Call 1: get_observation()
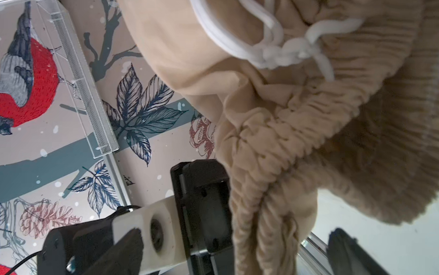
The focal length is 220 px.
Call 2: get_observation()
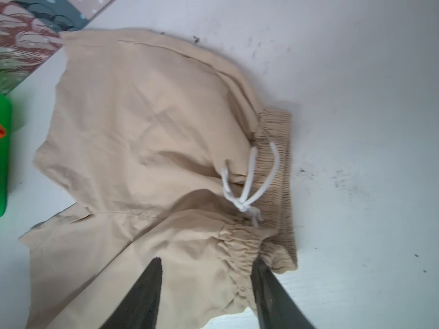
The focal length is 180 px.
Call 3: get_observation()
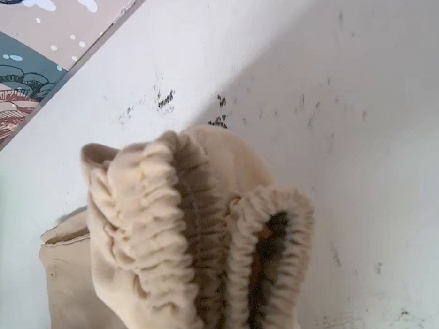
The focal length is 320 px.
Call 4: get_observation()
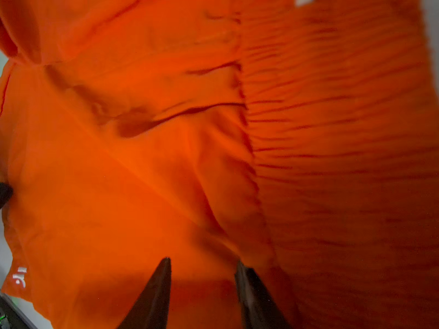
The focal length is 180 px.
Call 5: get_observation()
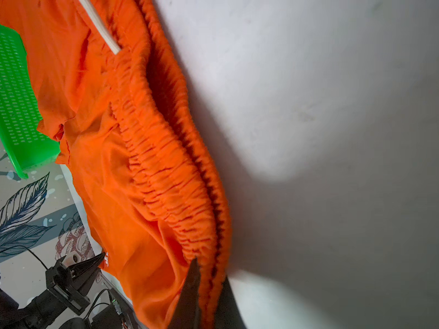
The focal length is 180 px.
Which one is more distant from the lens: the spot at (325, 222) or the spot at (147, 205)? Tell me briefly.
Probably the spot at (147, 205).
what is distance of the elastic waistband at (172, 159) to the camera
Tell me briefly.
Around 8.3 cm.
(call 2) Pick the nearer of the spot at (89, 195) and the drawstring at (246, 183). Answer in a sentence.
The drawstring at (246, 183) is closest.
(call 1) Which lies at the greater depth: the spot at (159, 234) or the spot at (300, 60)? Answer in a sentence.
The spot at (159, 234) is more distant.
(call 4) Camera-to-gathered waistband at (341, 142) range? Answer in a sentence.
The camera is 7.2 cm from the gathered waistband at (341, 142).
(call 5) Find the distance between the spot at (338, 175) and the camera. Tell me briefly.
About 5.6 cm from the camera.
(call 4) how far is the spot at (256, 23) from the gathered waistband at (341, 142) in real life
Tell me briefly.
Around 5.7 cm, point to point.
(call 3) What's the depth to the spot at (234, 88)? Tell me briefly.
Looks like 34.0 cm.
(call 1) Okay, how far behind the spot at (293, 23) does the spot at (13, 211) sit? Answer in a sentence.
The gap is 64.3 cm.
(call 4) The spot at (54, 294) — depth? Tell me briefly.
Roughly 19.1 cm from the viewpoint.
